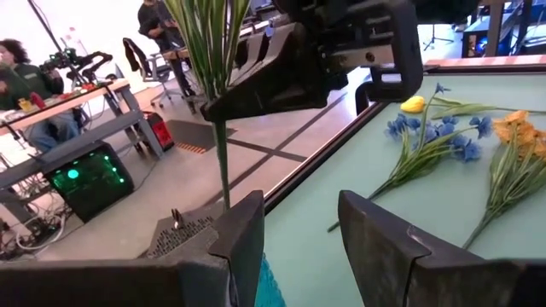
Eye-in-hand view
Q: Which lies at a shorter distance from the camera: the point at 327,214 or the point at 228,97? Answer in a sentence.
A: Between the point at 228,97 and the point at 327,214, the nearer to the camera turns out to be the point at 228,97.
Q: Tell me whether the point at 405,217 is closer to the camera than the point at 225,112. Write 1 for yes and 0 for no.
A: 0
Q: Which object has the greater depth, the point at 470,123 or the point at 403,39? Answer in a sentence.
A: Between the point at 470,123 and the point at 403,39, the one lying at greater depth is the point at 470,123.
Q: What's the camera depth reading for the point at 355,22? Answer in a sentence.
A: The point at 355,22 is at a depth of 16.0 cm.
